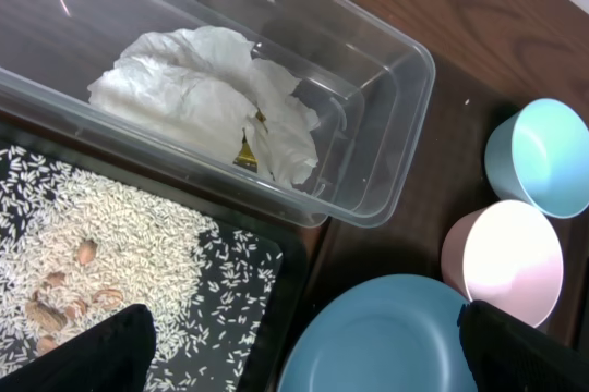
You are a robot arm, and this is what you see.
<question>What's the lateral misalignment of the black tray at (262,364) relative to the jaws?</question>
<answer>Left 3.4 centimeters</answer>
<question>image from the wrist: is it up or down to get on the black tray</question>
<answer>Down</answer>
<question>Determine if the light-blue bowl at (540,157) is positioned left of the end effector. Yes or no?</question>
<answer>No</answer>
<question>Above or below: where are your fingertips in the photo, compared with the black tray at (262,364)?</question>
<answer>Above</answer>
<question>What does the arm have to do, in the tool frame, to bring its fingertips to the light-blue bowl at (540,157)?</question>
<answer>Right 26.3 centimeters, down 6.0 centimeters, forward 30.1 centimeters</answer>
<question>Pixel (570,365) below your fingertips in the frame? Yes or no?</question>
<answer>Yes</answer>
